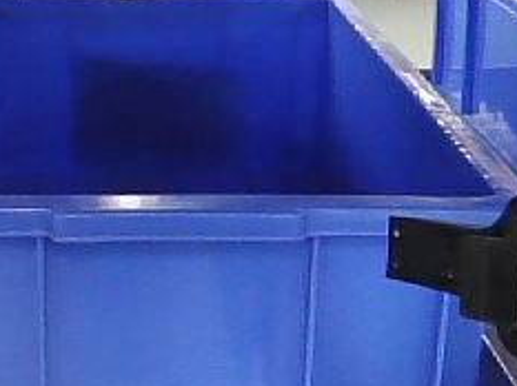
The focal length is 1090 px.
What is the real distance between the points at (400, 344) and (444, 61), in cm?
66.9
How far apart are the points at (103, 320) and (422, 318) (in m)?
0.164
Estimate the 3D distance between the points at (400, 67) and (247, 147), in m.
0.271
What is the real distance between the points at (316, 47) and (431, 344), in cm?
45.1
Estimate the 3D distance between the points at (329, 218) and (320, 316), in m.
0.062
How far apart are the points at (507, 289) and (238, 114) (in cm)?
73.6
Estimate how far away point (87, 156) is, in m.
1.003
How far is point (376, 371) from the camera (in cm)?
56.8
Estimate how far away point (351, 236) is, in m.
0.530
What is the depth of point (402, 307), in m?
0.558
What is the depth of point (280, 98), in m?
0.988
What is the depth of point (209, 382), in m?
0.567
